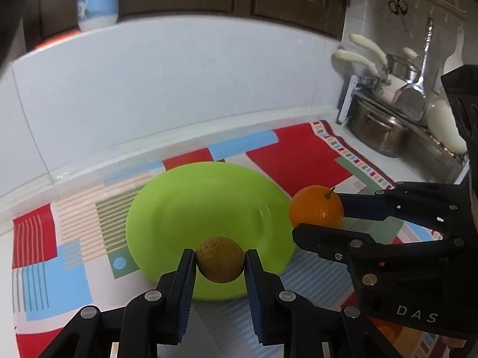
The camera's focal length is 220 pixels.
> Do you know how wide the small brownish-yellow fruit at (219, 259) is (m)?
Just about 0.025 m.
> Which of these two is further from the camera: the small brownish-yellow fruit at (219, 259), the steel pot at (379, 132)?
Probably the steel pot.
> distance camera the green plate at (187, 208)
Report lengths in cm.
Maybe 29.6 cm.
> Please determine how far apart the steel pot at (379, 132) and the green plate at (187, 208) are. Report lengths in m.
Looks like 0.512 m.
